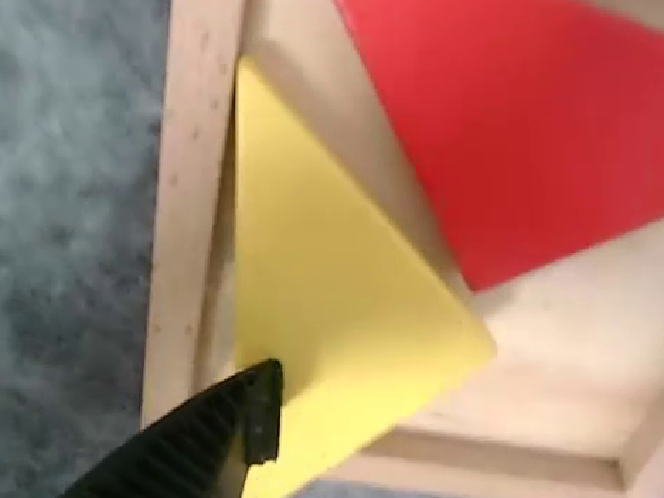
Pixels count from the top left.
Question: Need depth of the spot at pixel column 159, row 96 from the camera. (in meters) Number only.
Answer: 0.103

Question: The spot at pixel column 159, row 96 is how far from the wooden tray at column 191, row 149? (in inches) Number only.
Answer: 0.4

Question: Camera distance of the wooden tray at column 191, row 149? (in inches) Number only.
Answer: 4.2

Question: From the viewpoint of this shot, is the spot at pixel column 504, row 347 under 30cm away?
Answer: yes

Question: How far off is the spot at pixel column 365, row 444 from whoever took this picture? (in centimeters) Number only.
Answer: 13.3

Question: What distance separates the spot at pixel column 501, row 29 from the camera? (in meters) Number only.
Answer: 0.096

